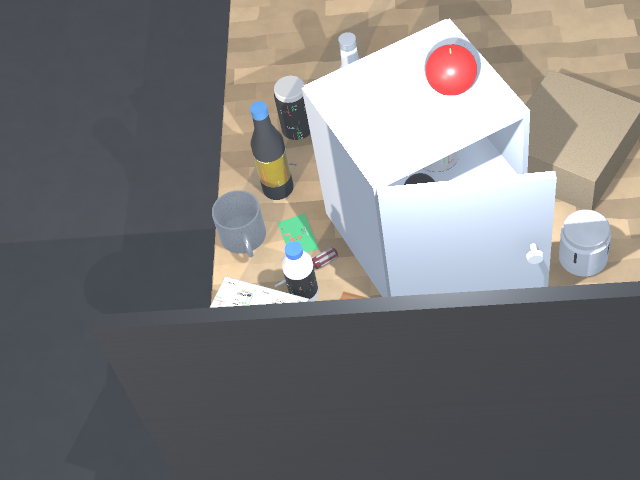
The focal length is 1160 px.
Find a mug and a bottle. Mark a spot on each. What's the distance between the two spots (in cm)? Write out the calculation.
Mug: pixel (239, 222), depth ≈ 216.4 cm
Bottle: pixel (299, 272), depth ≈ 196.6 cm
Gap across the image ≈ 14.5 cm
Depth gap = 216.4 - 196.6 = 19.8 cm
Straight-line distance = √(gap across the image² + depth gap²) = √(14.5² + 19.8²) = 24.5 cm
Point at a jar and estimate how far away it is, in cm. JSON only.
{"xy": [291, 107], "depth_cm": 218.0}
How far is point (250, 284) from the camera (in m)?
2.015
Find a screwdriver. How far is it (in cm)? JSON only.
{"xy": [321, 260], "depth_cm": 207.2}
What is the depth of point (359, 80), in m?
1.869
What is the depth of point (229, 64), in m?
2.404
